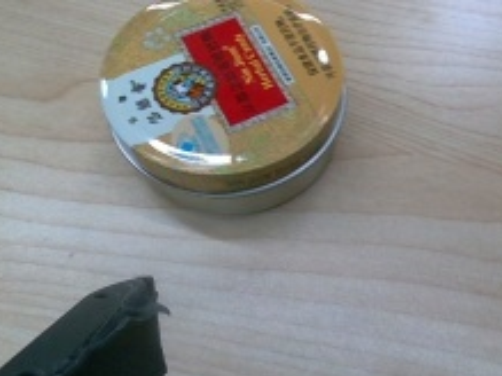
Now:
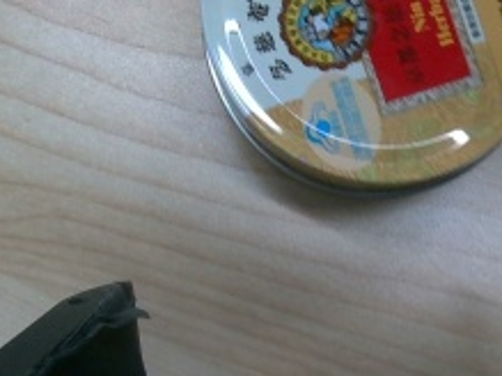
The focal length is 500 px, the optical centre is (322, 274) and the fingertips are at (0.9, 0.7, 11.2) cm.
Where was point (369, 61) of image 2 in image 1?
[216, 104]
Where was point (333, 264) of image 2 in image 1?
[230, 266]
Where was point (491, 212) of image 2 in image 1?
[349, 210]
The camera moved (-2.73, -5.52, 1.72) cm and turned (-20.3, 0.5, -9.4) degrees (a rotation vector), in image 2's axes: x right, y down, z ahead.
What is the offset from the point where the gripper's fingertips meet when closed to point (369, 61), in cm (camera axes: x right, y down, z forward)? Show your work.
In image 1: (216, 104)
Lens distortion: small
With the camera's turn undone = (216, 104) rotated by (20.3, -0.5, 9.4) degrees = (240, -153)
Parallax in y = -153 - 61 = -214 px
Pixels from centre = -153 - 274 = -427 px
Depth = (focal length · move down - pixels from centre · move ahead) / parallax = (500 · (-5.52) - (-427) · 1.72) / (-214) = (-2760 - (-734.44)) / (-214) = -2025.56 / (-214) = 9.5 cm
Right of the camera = (x - centre x) · depth / focal length = (369 - 322) · 9.5 / 500 = 0.9 cm
Down from the camera = (y - centre y) · depth / focal length = (61 - 274) · 9.5 / 500 = -4.0 cm
From the fingertips = (right, down, depth) - fingertips = (0.9, -4.0, 9.5) - (0.9, 0.7, 11.2) = (0.0, -4.7, -1.7) cm
Between the fingers? no
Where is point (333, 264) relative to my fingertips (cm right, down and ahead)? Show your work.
In image 1: (230, 266)
Lens distortion: small
With the camera's turn undone = (230, 266) rotated by (20.3, -0.5, 9.4) degrees = (236, 63)
Parallax in y = 63 - 264 = -201 px
Pixels from centre = 63 - 274 = -211 px
Depth = (focal length · move down - pixels from centre · move ahead) / parallax = (500 · (-5.52) - (-211) · 1.72) / (-201) = (-2760 - (-362.92)) / (-201) = -2397.08 / (-201) = 11.9 cm
Right of the camera = (x - centre x) · depth / focal length = (333 - 322) · 11.9 / 500 = 0.3 cm
Down from the camera = (y - centre y) · depth / focal length = (264 - 274) · 11.9 / 500 = -0.2 cm
From the fingertips = (right, down, depth) - fingertips = (0.3, -0.2, 11.9) - (0.9, 0.7, 11.2) = (-0.6, -0.9, 0.7) cm
Between the fingers? maybe
